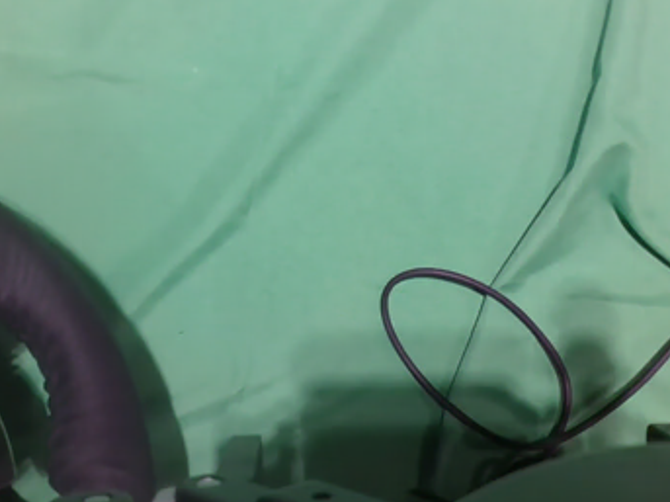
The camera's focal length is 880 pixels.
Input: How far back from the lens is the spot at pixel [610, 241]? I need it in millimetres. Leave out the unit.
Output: 422
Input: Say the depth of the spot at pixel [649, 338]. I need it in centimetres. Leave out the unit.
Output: 42.9
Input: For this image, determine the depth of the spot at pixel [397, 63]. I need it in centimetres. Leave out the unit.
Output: 41.7
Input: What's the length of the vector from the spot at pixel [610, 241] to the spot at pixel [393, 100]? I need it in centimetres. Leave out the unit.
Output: 12.2
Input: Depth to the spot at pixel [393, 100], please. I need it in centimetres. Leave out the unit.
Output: 41.8
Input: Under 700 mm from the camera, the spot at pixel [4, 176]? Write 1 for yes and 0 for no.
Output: 1
